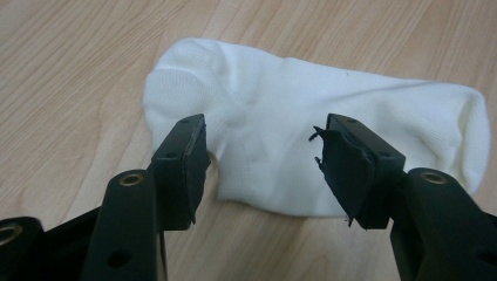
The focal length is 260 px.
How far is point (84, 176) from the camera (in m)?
0.121
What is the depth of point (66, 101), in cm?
13.5
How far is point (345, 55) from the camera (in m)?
0.145
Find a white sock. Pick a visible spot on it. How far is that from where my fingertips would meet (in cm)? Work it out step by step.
Where the fingertips would meet: at (259, 129), depth ≈ 10.8 cm
White sock: at (264, 96), depth ≈ 10.7 cm
Forward = object depth − fingertip depth = 10.7 − 10.8 = -0.1 cm
Right of the fingertips ≈ 0.2 cm
Down from the fingertips ≈ -1.4 cm
Straight-line distance = √(forward² + right² + down²) = √((-0.1)² + 0.2² + (-1.4)²) = 1.4 cm
